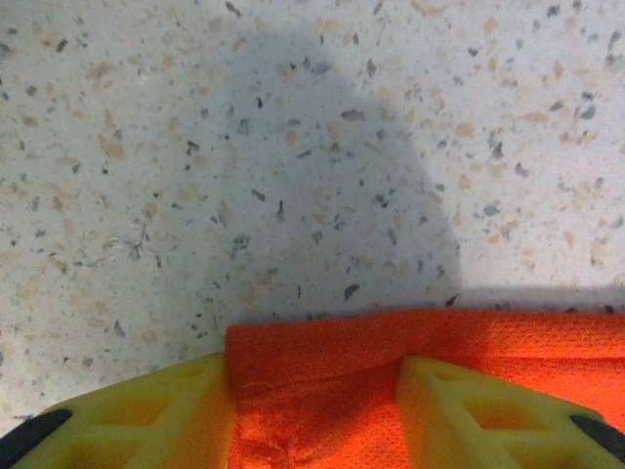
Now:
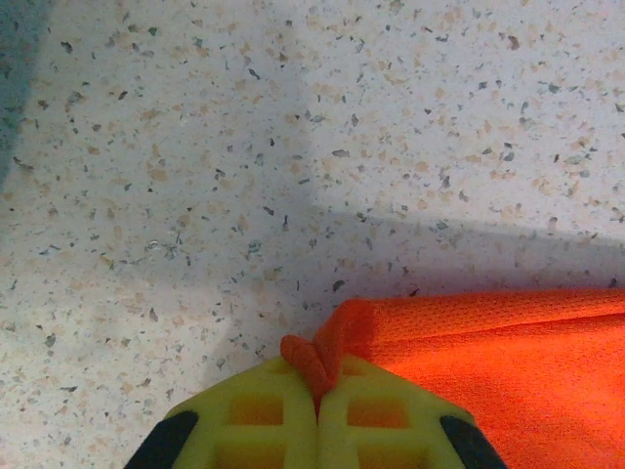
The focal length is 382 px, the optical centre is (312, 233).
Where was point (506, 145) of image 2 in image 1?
[584, 96]
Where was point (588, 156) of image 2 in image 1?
out of view
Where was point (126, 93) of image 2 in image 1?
[66, 42]
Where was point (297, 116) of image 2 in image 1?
[292, 66]
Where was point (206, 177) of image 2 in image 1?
[175, 152]
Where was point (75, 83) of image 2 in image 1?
[1, 31]
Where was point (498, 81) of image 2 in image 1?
[576, 4]
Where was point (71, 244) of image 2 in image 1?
[13, 243]
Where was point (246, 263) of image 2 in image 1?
[231, 263]
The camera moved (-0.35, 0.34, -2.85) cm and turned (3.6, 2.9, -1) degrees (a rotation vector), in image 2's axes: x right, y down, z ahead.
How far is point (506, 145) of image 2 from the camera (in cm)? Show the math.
In image 1: (584, 96)
Lens distortion: small
With the camera's turn undone = (584, 96) rotated by (-3.6, -2.9, 1) degrees = (553, 131)
Shift in x = 553 - 506 = 47 px
Pixels from centre = 553 - 312 = 241 px
Depth = (focal length × move right - pixels from centre × move ahead) / shift = (382 × (-0.35) - 241 × (-2.85)) / 47 = (-133.7 - (-686.85)) / 47 = 553.15 / 47 = 11.8 cm
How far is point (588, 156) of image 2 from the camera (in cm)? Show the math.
In image 1: out of view, so can't triangulate
Estimated depth ≈ 11.5 cm
